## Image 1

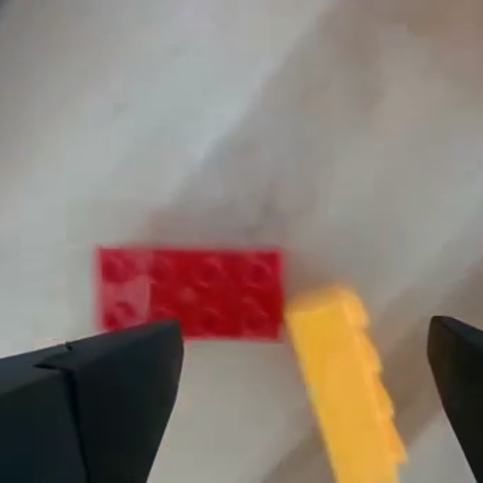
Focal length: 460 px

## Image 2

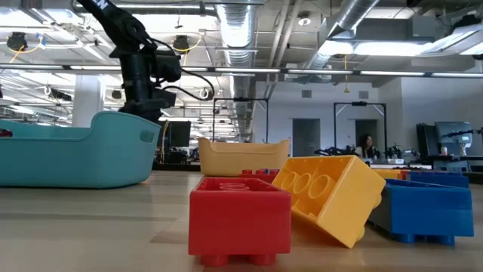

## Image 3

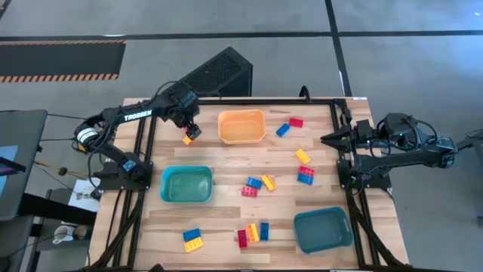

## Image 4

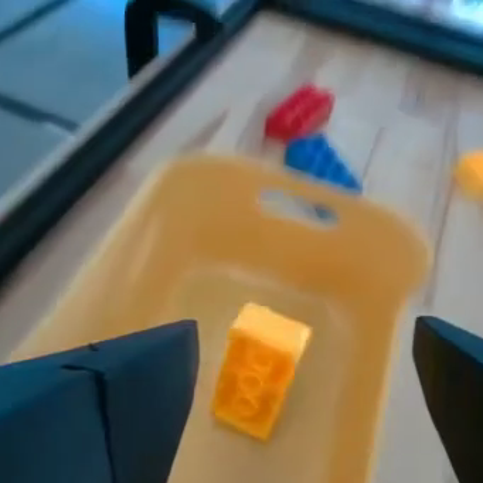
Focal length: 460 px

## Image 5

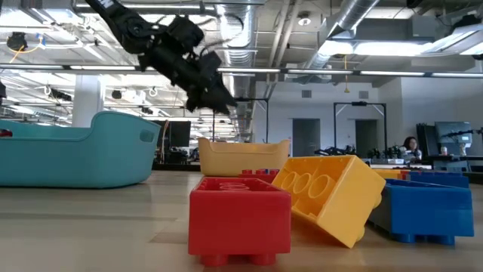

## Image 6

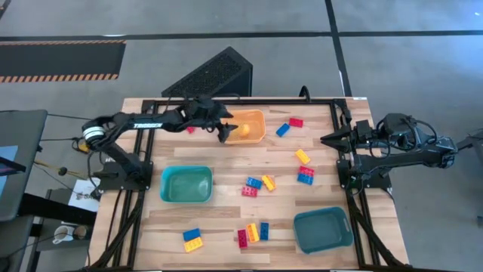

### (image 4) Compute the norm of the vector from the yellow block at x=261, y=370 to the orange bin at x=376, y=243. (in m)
0.088

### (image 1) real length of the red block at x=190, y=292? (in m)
0.059

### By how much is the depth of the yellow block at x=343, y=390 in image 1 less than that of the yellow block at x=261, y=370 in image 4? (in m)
0.071

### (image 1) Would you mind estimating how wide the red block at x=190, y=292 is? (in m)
0.029

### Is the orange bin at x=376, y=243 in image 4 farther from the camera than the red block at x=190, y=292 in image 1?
yes

